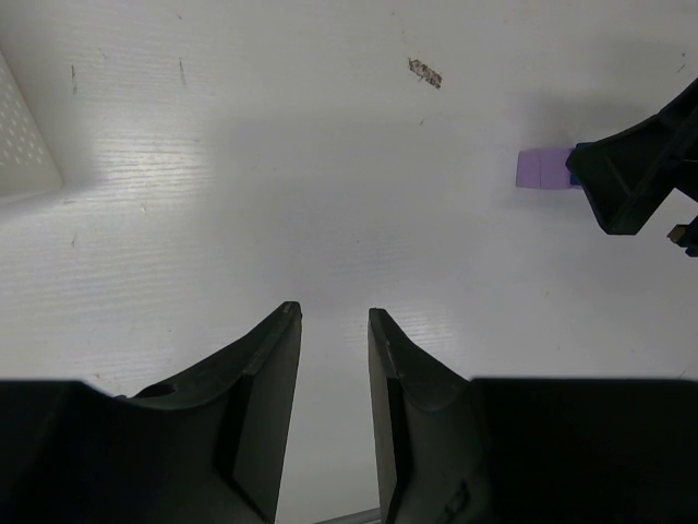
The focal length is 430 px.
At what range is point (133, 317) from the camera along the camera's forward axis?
0.992ft

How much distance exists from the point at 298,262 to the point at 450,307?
143 millimetres

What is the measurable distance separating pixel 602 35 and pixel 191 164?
0.354 m

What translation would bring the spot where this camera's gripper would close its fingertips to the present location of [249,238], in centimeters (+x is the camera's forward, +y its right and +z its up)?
(16.5, -6.7, 3.7)

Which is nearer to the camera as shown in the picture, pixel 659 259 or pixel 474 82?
pixel 474 82

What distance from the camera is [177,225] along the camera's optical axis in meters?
0.298

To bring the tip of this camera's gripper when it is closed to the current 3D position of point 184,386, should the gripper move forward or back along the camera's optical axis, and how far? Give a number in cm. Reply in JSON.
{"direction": "back", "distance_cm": 7.3}

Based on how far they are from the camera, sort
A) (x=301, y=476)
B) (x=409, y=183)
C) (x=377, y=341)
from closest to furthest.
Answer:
1. (x=377, y=341)
2. (x=409, y=183)
3. (x=301, y=476)

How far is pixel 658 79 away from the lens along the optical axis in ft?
1.269

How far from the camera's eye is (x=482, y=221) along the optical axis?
0.368m

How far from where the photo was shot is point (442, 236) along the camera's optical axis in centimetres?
35.9

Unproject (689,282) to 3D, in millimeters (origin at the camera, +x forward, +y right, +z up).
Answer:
(457, 368, -17)

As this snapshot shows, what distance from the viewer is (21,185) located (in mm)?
220

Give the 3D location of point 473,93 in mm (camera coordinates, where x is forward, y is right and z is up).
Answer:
(339, 99, 137)

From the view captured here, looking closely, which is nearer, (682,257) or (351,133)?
(351,133)

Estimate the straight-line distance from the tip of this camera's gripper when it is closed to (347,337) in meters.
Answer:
0.210

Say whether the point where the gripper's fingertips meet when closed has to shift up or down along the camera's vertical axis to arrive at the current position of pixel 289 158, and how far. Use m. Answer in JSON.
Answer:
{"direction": "up", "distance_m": 0.094}

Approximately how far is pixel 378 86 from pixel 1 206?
26.3cm

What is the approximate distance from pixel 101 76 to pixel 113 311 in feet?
0.505

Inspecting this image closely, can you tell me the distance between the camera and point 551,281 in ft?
1.324

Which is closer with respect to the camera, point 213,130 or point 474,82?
point 213,130

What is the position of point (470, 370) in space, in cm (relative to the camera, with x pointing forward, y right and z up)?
(39.8, 11.3, -9.7)

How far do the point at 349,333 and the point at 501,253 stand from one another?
152mm

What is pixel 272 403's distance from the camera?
4.14 inches

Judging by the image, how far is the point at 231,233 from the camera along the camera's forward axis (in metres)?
0.309

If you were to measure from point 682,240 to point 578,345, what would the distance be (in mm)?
232

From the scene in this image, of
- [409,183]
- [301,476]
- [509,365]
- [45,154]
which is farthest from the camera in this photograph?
[509,365]
